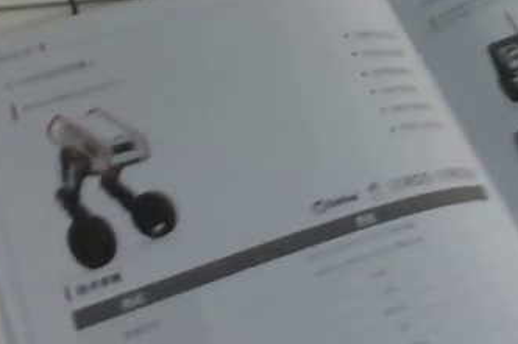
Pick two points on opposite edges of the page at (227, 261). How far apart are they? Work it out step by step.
Physical size ≈ 22.1 cm
Opposite edges: (6, 319), (491, 194)
Size in the image = √((491 − 6)² + (319 − 194)²) = 501 px
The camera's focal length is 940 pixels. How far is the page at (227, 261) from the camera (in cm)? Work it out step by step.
Depth = focal length × physical size ÷ size in the image = 940 × 22.1 ÷ 501 = 41.5 cm
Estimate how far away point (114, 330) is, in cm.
37.8
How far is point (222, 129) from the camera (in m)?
0.440
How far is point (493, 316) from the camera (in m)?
0.422
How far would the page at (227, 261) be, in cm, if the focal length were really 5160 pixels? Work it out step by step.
Depth = focal length × physical size ÷ size in the image = 5160 × 22.1 ÷ 501 = 227.6 cm
